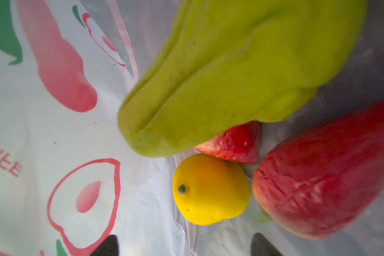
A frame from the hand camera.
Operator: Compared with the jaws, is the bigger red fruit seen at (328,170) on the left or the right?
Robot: right
